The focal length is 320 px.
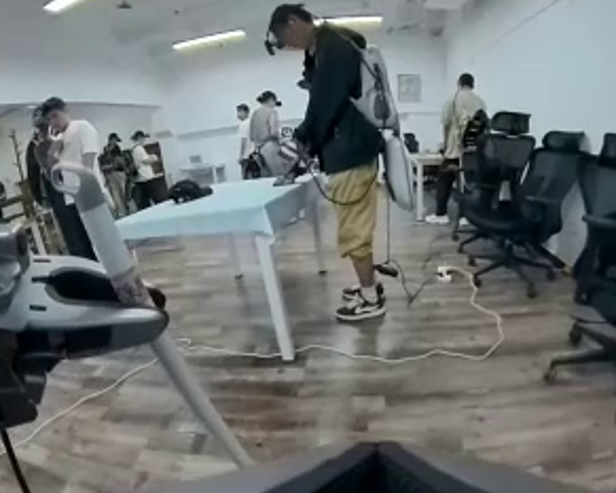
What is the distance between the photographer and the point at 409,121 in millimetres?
5424

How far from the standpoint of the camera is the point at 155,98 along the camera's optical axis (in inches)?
229.17

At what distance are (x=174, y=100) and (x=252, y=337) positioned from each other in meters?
5.735

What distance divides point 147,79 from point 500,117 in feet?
19.505

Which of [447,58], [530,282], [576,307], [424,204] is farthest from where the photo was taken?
[447,58]

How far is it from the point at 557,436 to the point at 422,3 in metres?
4.940

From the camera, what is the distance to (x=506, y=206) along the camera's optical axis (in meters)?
2.185

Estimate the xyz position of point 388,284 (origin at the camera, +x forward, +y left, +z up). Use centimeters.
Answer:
(216.4, -55.7, -26.4)

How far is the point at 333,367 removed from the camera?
1.429 metres

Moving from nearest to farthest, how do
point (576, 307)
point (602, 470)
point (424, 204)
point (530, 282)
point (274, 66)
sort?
point (602, 470) < point (576, 307) < point (530, 282) < point (424, 204) < point (274, 66)

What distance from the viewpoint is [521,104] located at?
2.530 meters

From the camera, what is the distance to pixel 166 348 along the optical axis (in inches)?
10.47

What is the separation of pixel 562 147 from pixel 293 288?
7.290 feet

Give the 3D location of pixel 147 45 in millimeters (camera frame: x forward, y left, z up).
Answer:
(5273, 2987, 3592)

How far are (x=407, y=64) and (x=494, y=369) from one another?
5544mm

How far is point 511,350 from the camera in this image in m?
1.283

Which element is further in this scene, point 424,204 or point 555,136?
point 424,204

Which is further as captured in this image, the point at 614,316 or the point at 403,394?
the point at 403,394

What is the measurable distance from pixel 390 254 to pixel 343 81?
165.7cm

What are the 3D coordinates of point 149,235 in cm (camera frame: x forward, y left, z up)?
(140.2, 70.2, 5.5)

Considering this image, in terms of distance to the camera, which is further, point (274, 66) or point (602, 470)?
point (274, 66)

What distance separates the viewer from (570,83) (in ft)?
5.713

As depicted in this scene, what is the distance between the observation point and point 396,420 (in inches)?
41.81
